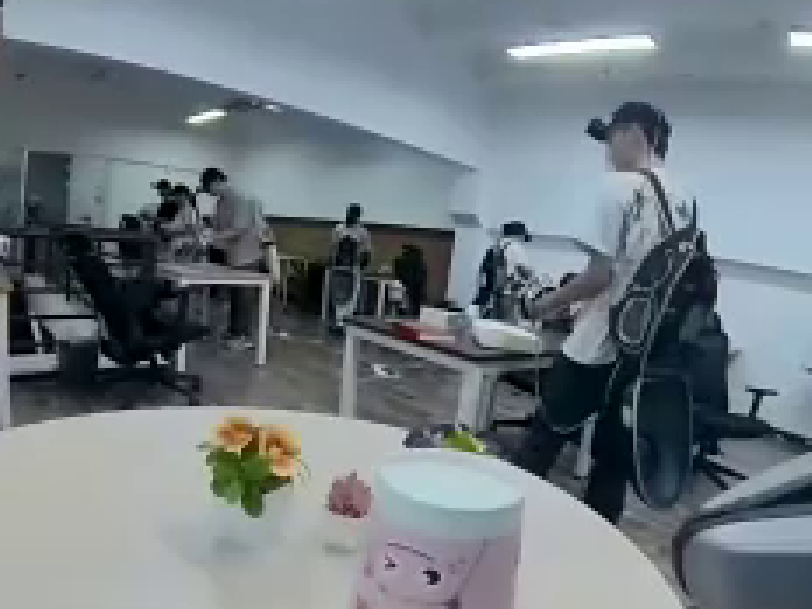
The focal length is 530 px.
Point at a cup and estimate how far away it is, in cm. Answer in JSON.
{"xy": [442, 551], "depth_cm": 16.1}
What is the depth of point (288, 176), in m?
5.587
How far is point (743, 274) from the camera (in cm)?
402.2
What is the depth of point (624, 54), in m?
4.256
